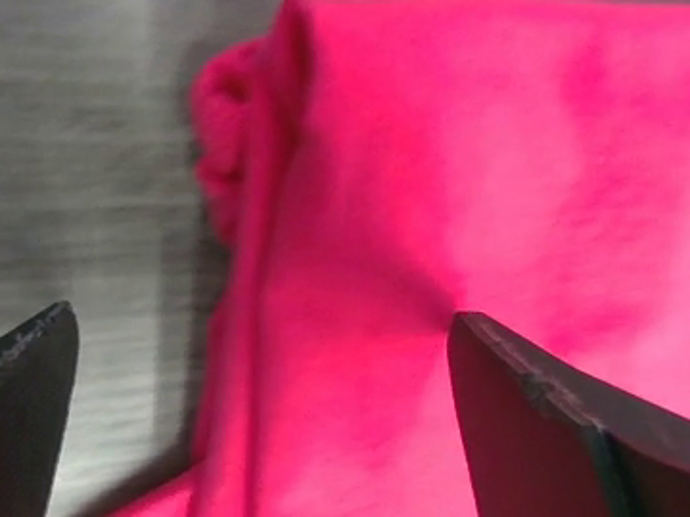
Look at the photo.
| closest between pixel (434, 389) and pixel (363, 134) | Pixel (363, 134). |
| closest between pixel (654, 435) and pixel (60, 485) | Pixel (654, 435). |
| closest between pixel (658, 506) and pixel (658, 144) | Pixel (658, 506). |
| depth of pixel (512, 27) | 150 mm. |
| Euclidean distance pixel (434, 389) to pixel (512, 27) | 77 mm. |
